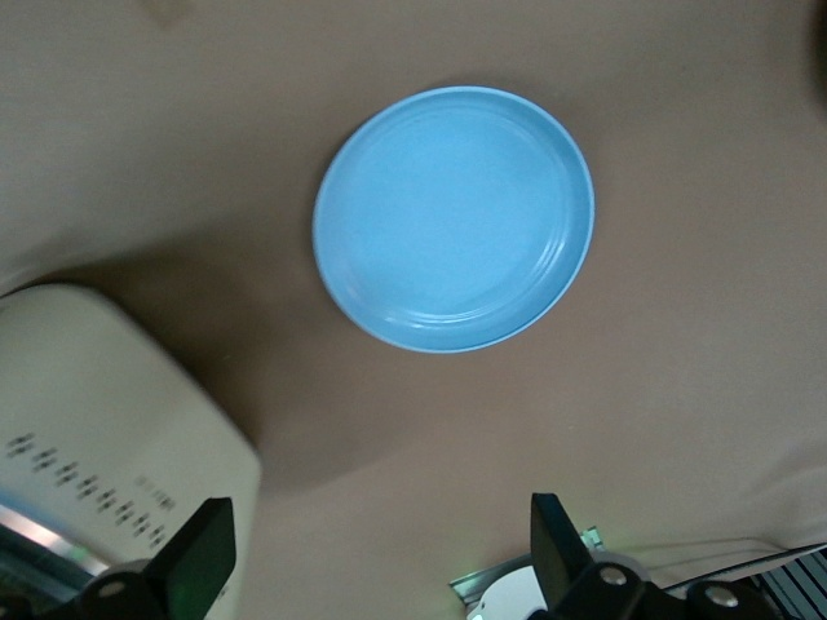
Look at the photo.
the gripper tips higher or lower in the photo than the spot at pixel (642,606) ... higher
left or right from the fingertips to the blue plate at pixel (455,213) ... right
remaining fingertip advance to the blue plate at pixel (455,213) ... 21.0 centimetres
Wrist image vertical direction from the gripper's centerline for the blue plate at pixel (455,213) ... up
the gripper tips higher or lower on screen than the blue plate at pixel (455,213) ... lower
